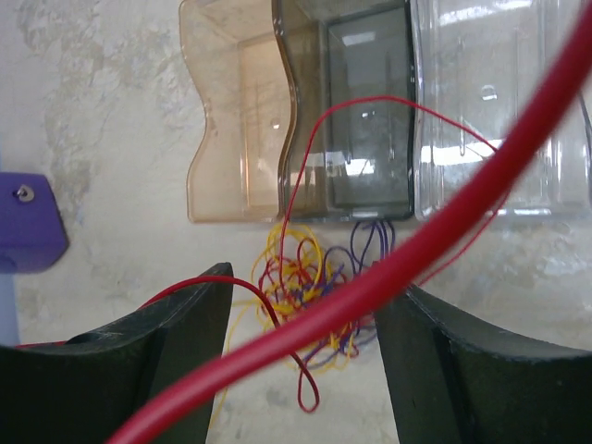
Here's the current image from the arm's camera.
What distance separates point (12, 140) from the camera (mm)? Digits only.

473

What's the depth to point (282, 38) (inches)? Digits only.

9.0

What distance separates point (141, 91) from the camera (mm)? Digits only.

369

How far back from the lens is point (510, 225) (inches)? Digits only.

9.2

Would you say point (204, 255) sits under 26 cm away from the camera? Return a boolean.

False

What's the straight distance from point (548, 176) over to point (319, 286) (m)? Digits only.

0.173

